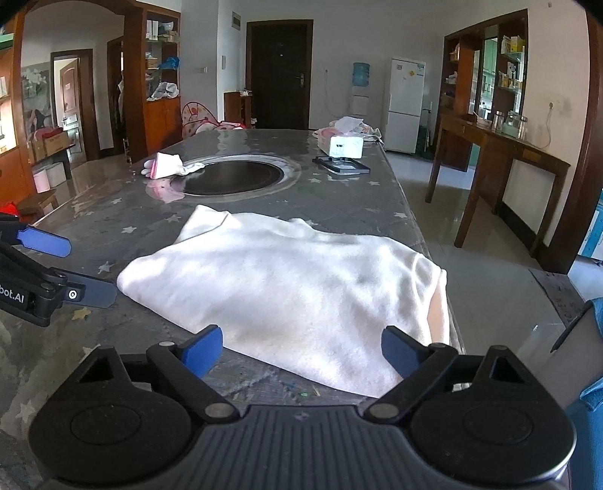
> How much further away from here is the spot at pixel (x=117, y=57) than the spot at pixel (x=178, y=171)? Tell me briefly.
About 2.225 m.
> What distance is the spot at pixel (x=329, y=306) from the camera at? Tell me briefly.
Close to 0.209 m.
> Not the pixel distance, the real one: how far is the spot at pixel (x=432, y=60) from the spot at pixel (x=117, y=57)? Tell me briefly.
roughly 4.897 m
